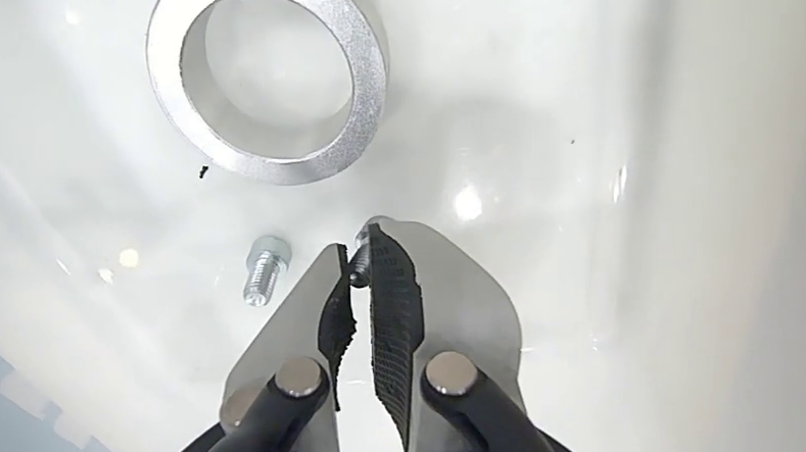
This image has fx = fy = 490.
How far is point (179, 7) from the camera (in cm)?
9.4
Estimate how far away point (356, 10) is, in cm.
9.3
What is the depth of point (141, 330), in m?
0.181
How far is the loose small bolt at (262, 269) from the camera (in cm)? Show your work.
True size: about 2.2 cm
Endpoints: (246, 303), (279, 237)
Size in the image = sqrt((279 - 246)^2 + (303 - 237)^2) = 74 px
Distance = focal length * true size / size in the image = 490 * 2.2 / 74 = 14.6 cm
